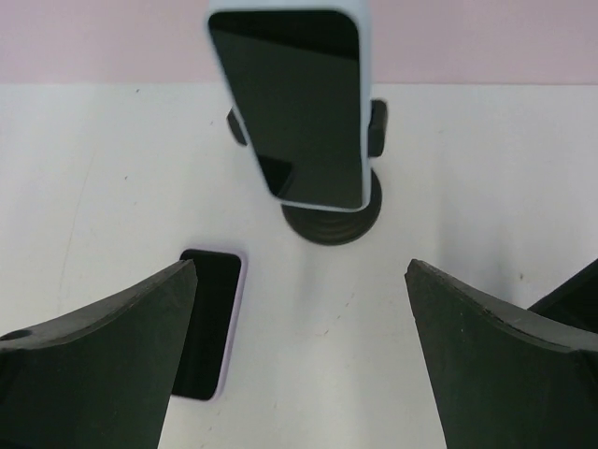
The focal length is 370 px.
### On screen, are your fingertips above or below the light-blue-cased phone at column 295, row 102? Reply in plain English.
The fingertips appear below the light-blue-cased phone at column 295, row 102 in the photo.

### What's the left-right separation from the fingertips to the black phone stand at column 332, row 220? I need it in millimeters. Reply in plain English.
32 millimeters to the right, more or less.

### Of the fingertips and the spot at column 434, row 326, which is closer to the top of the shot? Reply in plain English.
The fingertips are closer to the top edge than the spot at column 434, row 326.

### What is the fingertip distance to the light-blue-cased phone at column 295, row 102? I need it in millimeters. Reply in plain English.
The fingertips are 88 millimeters from the light-blue-cased phone at column 295, row 102.

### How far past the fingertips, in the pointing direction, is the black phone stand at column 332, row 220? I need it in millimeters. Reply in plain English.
171 millimeters forward.

